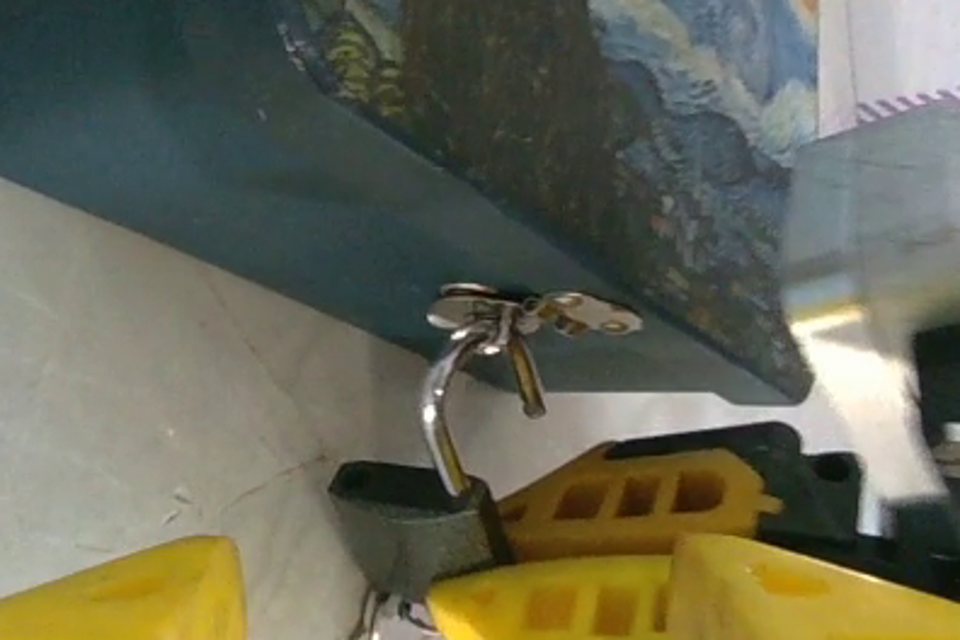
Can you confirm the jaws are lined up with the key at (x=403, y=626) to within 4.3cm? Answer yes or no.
No.

